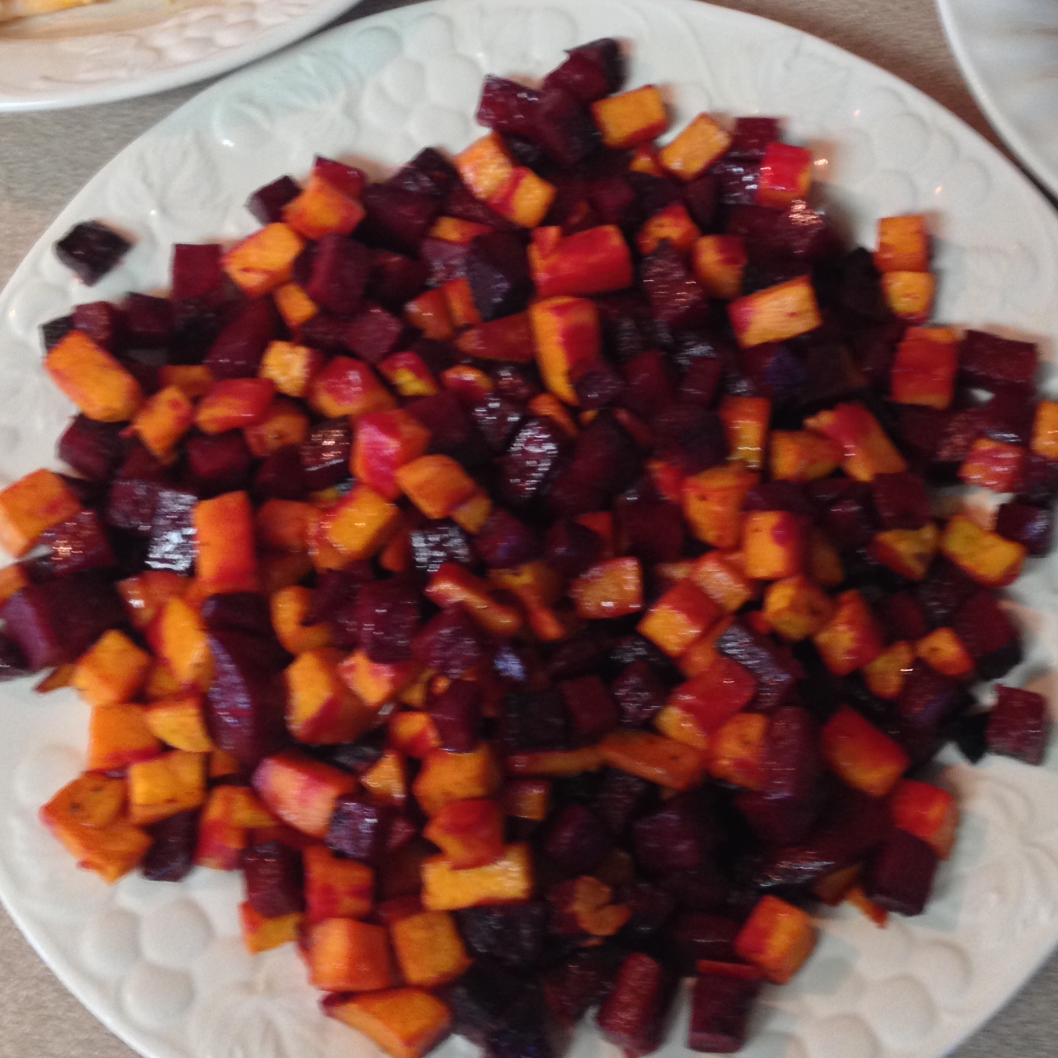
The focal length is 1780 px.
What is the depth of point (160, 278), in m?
0.457
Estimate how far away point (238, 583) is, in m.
0.418
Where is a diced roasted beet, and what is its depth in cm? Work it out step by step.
Pixel: (246, 698)
Opposite edges: (238, 633), (252, 769)
Size in pixels = sqrt((252 - 238)^2 + (769 - 633)^2) = 137 px
True size: about 3.1 cm
Depth = focal length * true size / size in pixels = 1780 * 3.1 / 137 = 40.3 cm
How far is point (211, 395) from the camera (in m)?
0.435
